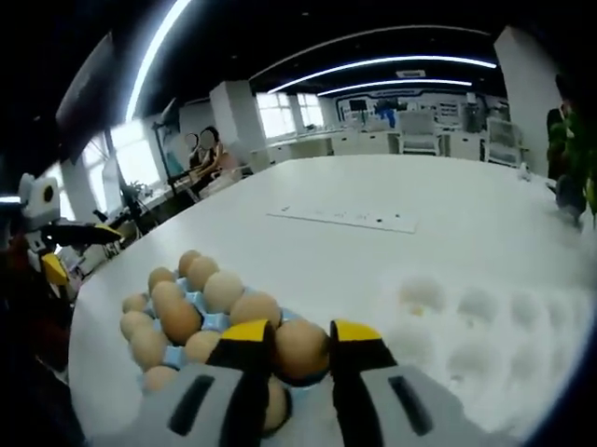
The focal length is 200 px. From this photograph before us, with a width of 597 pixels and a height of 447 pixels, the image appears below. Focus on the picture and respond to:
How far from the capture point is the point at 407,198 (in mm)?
341

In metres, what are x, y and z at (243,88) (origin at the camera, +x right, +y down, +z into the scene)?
(-1.339, -3.346, 3.549)

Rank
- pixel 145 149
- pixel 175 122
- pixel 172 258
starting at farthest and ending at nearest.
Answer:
pixel 145 149, pixel 175 122, pixel 172 258

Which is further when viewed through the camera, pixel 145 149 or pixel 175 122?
pixel 145 149

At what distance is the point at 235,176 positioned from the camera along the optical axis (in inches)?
81.47

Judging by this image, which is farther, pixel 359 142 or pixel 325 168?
pixel 359 142

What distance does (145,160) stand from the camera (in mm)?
3043

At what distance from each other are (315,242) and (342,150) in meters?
2.46

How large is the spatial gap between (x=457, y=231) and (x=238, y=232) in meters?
0.38

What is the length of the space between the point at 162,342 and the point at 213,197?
0.67m

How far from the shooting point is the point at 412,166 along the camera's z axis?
531mm

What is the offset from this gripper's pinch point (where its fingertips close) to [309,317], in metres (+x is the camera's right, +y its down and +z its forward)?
(-0.004, 0.026, 0.044)

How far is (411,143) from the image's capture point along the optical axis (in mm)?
1821

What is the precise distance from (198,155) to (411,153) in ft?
8.71

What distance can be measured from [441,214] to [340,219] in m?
0.18

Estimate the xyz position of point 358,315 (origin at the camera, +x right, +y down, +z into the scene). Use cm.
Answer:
(5.2, 7.6, 16.0)

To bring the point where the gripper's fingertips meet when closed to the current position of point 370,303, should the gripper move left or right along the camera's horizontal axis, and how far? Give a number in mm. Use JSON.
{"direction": "right", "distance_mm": 55}

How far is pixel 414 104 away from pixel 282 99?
15.209 ft

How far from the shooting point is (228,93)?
3301 millimetres

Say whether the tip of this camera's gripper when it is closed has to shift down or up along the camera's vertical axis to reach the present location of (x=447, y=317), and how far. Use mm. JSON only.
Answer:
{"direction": "down", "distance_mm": 20}

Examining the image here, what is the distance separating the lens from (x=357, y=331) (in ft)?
0.28

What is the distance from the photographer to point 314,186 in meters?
0.52

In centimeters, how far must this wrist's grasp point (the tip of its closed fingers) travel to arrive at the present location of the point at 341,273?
9.4

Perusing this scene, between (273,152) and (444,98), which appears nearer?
(273,152)

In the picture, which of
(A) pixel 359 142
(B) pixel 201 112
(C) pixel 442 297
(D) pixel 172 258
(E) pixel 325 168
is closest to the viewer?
(C) pixel 442 297

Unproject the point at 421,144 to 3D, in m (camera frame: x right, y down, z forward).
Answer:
(1.355, -0.973, 1.759)

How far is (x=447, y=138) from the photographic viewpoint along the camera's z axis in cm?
159.4
